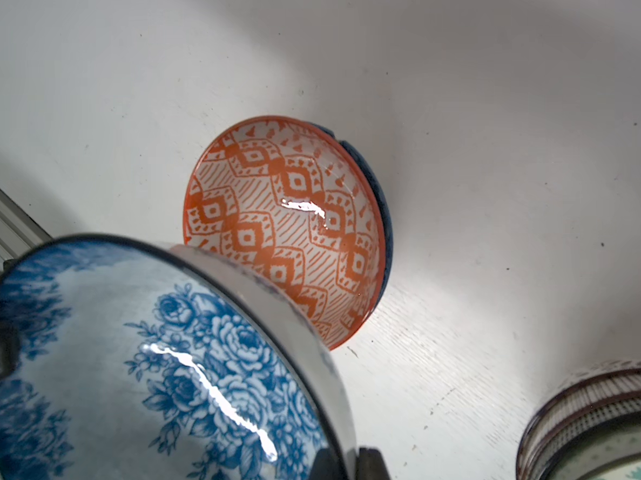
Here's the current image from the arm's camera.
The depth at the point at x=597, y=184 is 18.3 cm.
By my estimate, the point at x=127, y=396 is 13.2 cm from the camera.
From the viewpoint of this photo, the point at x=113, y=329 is 12.5 cm away.
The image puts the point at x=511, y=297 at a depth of 20.8 cm.
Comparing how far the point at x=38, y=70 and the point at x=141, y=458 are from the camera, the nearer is the point at x=141, y=458.
